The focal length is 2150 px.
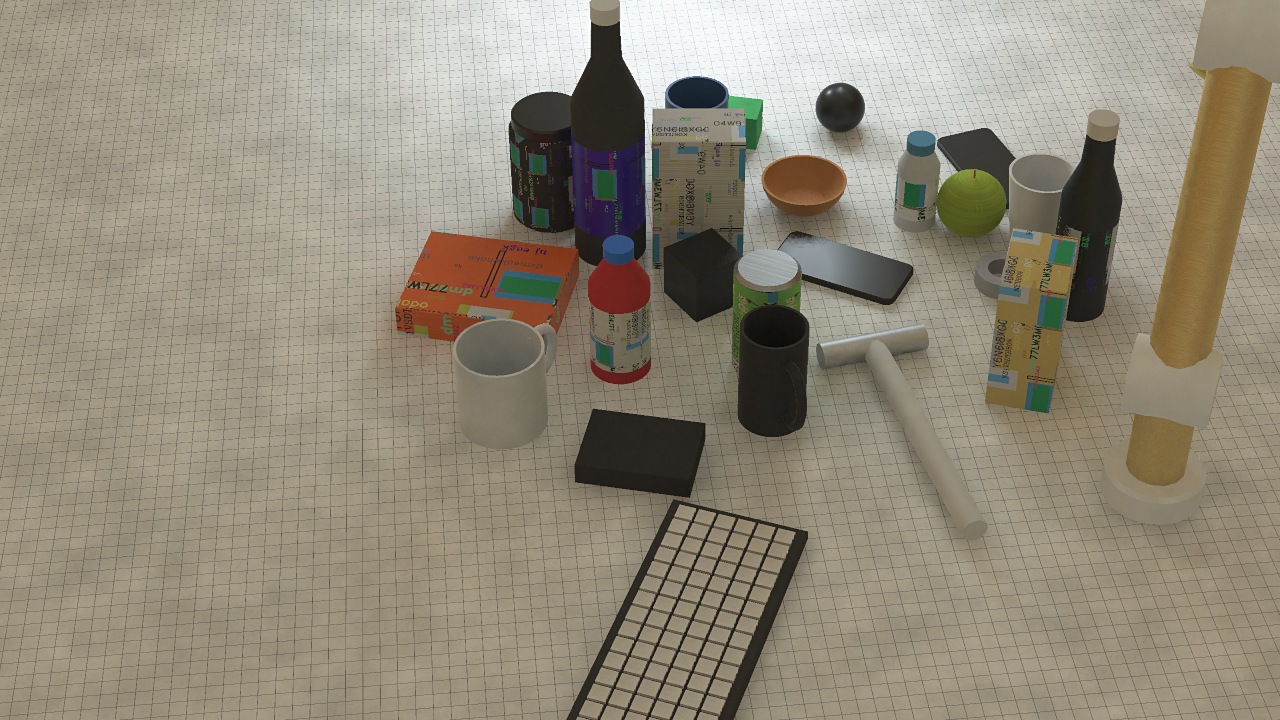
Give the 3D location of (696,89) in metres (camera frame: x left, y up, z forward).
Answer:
(-0.062, 0.297, 2.365)

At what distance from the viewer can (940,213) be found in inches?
90.41

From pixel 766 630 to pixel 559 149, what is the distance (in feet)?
2.047

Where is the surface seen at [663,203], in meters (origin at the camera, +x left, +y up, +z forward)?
(-0.024, 0.162, 2.220)

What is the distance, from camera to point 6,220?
2.354 m

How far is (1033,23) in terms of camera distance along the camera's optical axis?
8.657 ft

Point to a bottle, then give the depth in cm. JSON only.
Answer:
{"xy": [607, 143], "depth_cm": 217.5}

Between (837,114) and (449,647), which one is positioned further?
(837,114)

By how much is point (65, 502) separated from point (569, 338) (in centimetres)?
52.2

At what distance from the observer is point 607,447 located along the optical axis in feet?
6.670

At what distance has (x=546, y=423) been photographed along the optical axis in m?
2.091

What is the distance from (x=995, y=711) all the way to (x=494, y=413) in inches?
21.62

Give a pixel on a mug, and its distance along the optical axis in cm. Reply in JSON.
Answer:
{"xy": [773, 370], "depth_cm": 202.2}

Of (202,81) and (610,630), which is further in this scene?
(202,81)

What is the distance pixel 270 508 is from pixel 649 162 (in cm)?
65.5

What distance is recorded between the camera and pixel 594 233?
7.395 ft

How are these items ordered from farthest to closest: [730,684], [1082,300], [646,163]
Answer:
[646,163] > [1082,300] > [730,684]

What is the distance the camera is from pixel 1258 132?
1.820m

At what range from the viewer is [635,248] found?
2.277m
